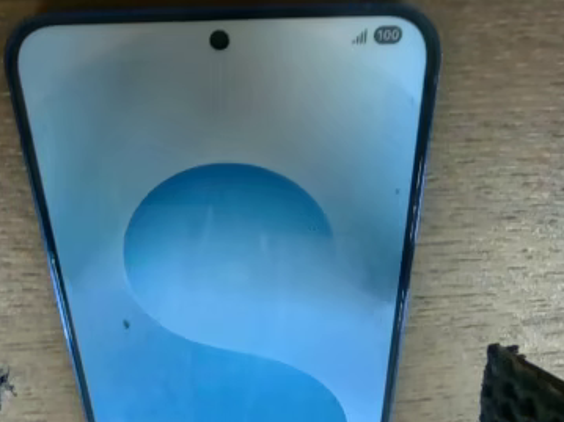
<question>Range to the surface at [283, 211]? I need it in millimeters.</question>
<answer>Roughly 101 millimeters from the viewpoint.</answer>
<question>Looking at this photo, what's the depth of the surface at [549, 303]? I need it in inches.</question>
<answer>Close to 5.0 inches.</answer>
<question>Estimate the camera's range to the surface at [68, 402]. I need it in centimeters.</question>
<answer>I'd estimate 13.3 centimeters.</answer>
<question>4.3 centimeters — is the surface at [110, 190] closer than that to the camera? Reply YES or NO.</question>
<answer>NO</answer>
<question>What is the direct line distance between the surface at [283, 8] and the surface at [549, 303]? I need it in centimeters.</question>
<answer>Roughly 9.5 centimeters.</answer>
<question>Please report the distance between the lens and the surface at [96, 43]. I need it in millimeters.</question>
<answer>Maybe 83 millimeters.</answer>
